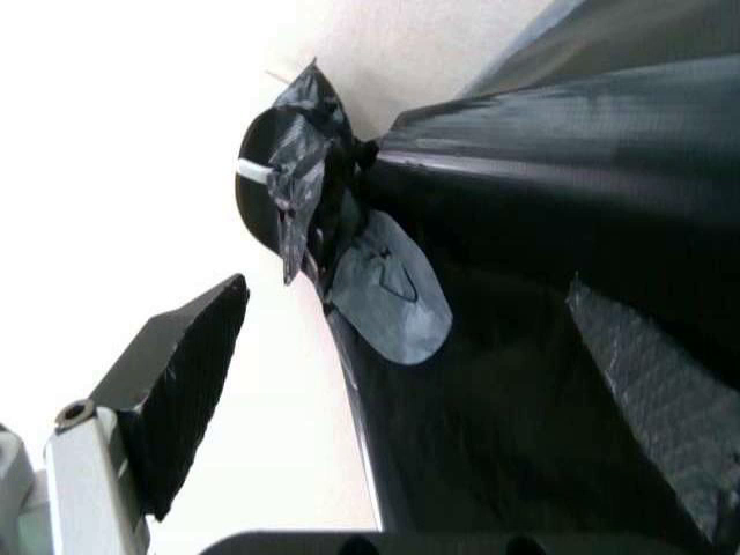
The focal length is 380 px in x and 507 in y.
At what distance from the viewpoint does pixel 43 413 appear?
0.468 metres

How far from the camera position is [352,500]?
0.409 meters

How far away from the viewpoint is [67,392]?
1.440ft
